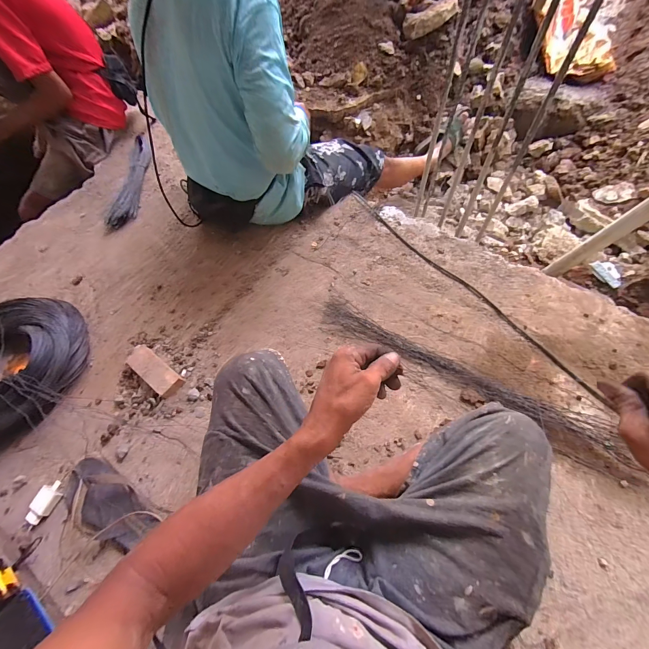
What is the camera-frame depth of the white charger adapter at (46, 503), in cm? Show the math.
Edge pixels: (60, 481), (28, 525)
Physical size across the line of sight ≈ 10.7 cm
Size in the image = √((60 - 28)² + (525 - 481)²) = 54 px
Focal length ≈ 310 px
Depth = focal length · physical size / size in the image = 310 · 10.7 / 54 = 61.4 cm
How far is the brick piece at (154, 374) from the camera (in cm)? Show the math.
Edge pixels: (131, 351), (176, 391)
Physical size across the line of sight ≈ 14.1 cm
Size in the image = √((176 - 131)² + (391 - 351)²) = 60 px
Depth = focal length · physical size / size in the image = 310 · 14.1 / 60 = 72.8 cm
